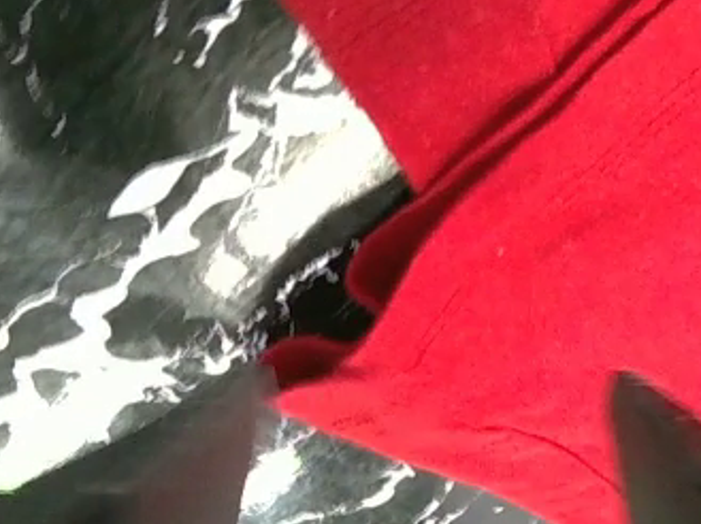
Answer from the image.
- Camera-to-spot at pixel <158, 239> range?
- ~167 mm
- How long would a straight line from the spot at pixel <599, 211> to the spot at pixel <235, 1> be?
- ~97 mm
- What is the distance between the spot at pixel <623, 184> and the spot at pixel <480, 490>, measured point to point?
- ~121 mm
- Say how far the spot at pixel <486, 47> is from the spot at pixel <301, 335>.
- ~79 mm
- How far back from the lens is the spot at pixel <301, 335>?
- ~195 mm
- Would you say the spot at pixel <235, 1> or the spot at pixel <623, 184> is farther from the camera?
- the spot at pixel <623, 184>
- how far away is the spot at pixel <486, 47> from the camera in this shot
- ~156 mm
